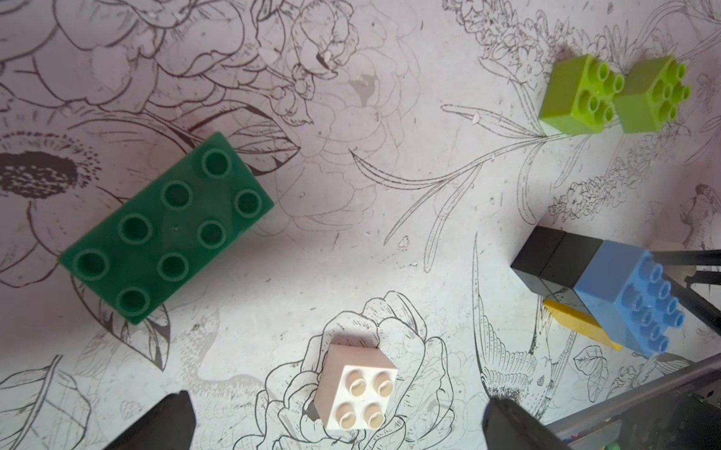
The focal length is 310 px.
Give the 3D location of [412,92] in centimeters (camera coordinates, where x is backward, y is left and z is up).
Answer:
(-15.6, -2.4, 6.0)

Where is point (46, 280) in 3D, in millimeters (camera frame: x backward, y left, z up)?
(-104, 112, -19)

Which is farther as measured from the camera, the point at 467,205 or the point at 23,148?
the point at 467,205

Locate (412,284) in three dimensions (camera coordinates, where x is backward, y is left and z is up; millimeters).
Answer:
(-176, -28, -32)

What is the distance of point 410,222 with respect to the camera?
16.8 cm

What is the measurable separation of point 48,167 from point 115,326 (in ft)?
0.192

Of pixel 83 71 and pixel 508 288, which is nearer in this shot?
pixel 83 71

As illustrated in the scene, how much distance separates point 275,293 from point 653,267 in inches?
7.33

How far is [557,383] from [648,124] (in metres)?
0.187

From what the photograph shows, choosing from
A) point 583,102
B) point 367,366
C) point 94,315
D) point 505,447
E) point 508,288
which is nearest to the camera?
point 505,447

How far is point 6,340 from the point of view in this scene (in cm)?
10.1

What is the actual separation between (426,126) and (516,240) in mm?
98

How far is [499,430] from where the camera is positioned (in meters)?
0.089

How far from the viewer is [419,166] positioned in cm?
16.5

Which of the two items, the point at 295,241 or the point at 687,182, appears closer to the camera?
the point at 295,241

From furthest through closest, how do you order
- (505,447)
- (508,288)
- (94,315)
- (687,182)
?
1. (687,182)
2. (508,288)
3. (94,315)
4. (505,447)

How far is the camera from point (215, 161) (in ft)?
0.340

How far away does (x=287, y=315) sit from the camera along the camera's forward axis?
14.6cm

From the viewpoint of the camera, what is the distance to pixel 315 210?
144 millimetres

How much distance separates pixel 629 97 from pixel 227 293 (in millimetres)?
269

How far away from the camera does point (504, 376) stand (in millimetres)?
225

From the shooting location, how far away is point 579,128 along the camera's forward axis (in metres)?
0.193

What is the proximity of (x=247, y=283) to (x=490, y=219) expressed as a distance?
143 millimetres
